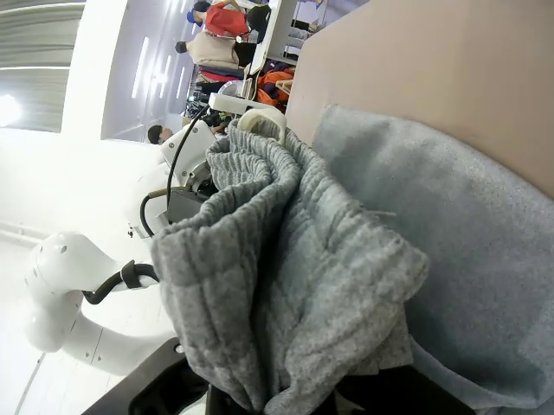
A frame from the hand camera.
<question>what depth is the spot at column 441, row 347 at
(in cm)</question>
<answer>Roughly 16.3 centimeters</answer>
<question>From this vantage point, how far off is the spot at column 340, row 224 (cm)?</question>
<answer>Roughly 8.9 centimeters</answer>
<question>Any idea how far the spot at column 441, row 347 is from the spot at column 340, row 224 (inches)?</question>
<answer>Roughly 5.4 inches</answer>
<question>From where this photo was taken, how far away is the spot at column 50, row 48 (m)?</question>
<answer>Roughly 2.945 meters</answer>
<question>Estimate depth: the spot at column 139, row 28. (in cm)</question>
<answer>Roughly 377.0 centimeters</answer>
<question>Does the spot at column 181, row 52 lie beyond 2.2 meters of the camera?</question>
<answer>Yes</answer>
